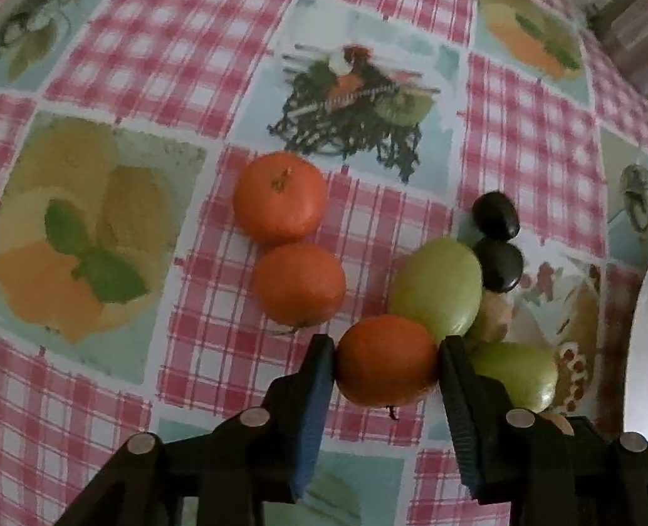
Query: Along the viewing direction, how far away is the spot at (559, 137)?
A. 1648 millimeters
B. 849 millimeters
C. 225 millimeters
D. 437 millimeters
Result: C.
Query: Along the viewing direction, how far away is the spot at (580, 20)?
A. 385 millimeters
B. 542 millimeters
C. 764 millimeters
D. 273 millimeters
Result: D.
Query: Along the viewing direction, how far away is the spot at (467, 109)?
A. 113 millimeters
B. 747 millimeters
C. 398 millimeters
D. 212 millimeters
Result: D.
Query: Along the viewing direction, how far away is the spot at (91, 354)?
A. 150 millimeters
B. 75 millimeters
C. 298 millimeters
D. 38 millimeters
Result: A.
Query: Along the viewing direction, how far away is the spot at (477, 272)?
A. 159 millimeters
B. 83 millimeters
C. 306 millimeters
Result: A.
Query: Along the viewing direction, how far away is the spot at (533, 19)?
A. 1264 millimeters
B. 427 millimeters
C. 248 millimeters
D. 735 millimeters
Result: C.
